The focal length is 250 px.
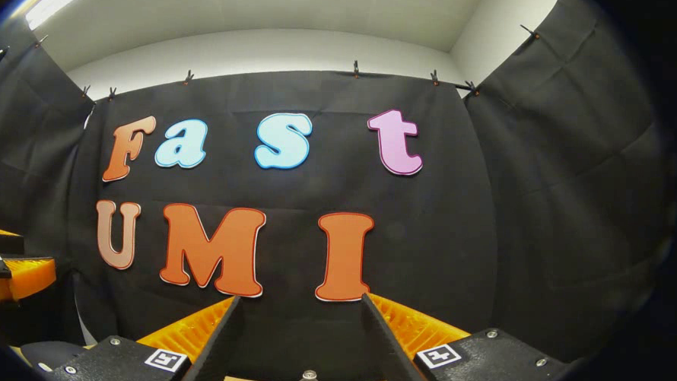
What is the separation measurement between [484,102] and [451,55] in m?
1.962

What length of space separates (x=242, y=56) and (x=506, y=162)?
221.7cm

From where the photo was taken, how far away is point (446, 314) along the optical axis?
646 mm

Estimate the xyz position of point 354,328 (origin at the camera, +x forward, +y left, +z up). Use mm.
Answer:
(621, -67, -467)

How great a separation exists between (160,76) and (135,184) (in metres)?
1.702

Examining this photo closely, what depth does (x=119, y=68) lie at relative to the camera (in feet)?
4.962

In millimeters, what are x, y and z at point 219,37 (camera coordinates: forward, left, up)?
(1833, 1169, 1852)

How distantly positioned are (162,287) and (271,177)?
22.71 inches

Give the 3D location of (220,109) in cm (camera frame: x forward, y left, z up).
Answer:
(83.6, 46.2, 37.1)

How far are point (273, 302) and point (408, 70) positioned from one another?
2.376 meters

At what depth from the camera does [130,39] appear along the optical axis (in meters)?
1.475

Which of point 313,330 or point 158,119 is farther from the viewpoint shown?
point 158,119

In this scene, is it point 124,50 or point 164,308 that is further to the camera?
point 124,50

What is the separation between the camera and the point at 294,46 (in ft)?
6.289

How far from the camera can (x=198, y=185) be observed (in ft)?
2.335

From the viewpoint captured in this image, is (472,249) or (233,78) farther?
(233,78)

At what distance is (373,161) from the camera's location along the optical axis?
0.826 m

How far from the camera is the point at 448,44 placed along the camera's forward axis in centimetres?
216.0

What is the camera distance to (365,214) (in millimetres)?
747

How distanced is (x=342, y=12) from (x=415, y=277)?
262.5cm

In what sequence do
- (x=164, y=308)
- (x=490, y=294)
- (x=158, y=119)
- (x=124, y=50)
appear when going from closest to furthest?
(x=164, y=308) → (x=490, y=294) → (x=158, y=119) → (x=124, y=50)

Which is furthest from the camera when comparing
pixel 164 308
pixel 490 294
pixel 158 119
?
pixel 158 119

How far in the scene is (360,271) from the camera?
0.683 m
